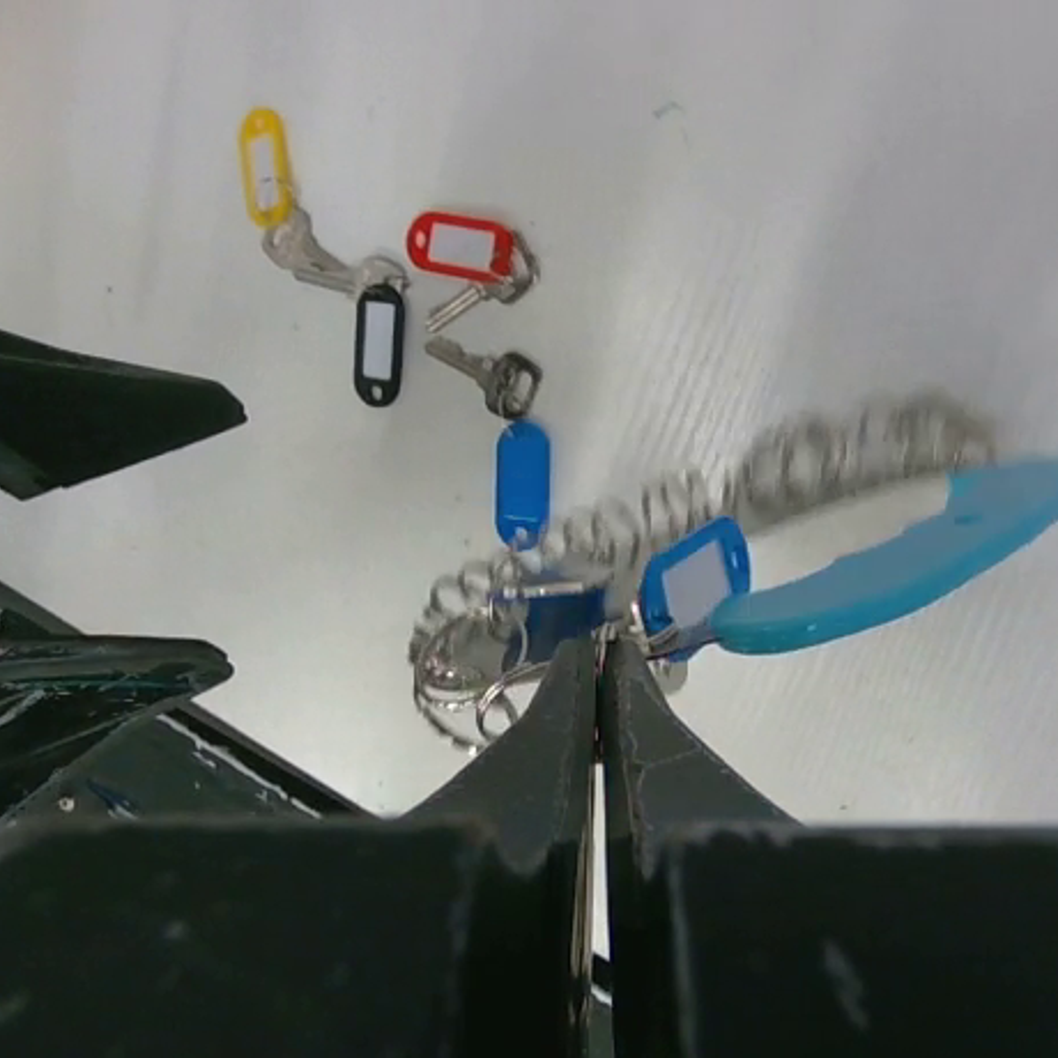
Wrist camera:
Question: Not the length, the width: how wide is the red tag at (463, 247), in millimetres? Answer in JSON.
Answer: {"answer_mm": 22}

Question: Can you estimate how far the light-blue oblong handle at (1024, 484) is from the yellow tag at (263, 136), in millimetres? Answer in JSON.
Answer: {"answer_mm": 323}

